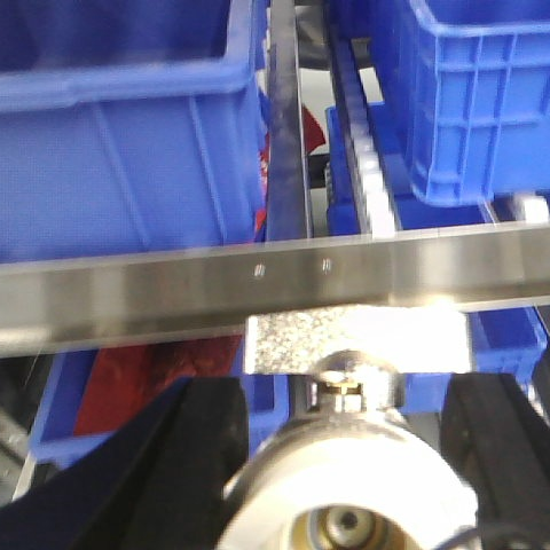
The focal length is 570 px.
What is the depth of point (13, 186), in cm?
43.2
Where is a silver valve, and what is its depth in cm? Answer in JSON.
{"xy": [351, 486], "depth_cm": 9.4}
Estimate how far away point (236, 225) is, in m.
0.481
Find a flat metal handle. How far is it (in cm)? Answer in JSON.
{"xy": [360, 343], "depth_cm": 12.4}
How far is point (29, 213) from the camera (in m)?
0.449
